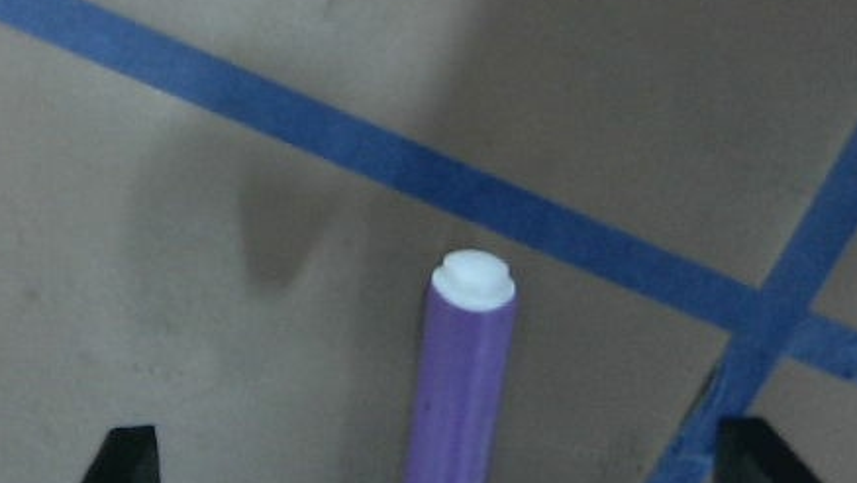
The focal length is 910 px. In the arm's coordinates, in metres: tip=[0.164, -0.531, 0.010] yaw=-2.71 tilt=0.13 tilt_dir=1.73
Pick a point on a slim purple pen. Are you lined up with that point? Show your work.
Slim purple pen: pixel (457, 427)
Where the gripper would land: (428, 405)
Error right in the image ≈ 0.006 m
Error up in the image ≈ -0.005 m
Image right, in the arm's axes = (cos(yaw), sin(yaw)) = (cos(-2.71), sin(-2.71)) = (-0.908, -0.418)
Image up, in the arm's axes = (-sin(yaw), cos(yaw)) = (0.418, -0.908)
Move = error right * image right + error up * image up = 0.006 * (-0.908, -0.418) + (-0.005) * (0.418, -0.908) = (-0.008, 0.002) m
Goal = tip + move = (0.164, -0.531) + (-0.008, 0.002) = (0.156, -0.529) m
Distance to move = sqrt((-0.008)^2 + 0.002^2) = 0.008 m
Lined up (within 0.02 m)? 0.008 < 0.02, so yes
